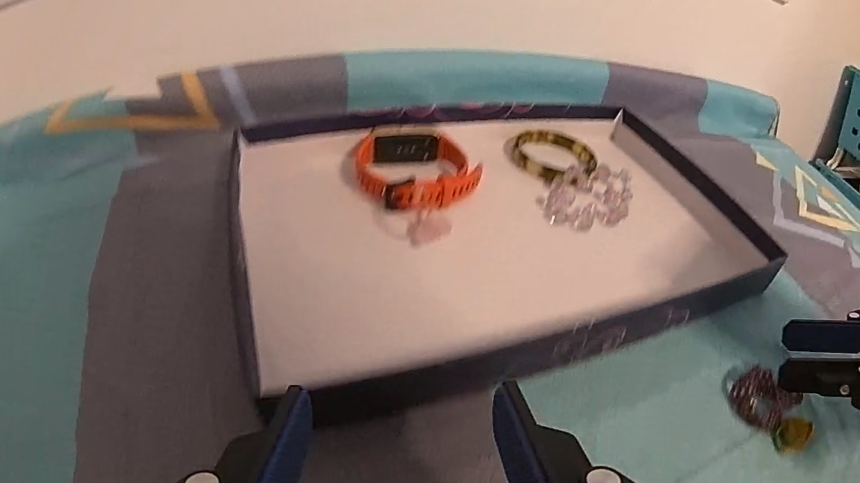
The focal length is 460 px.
the orange watch depth value:
273 millimetres.
the orange watch breadth:
71 millimetres.
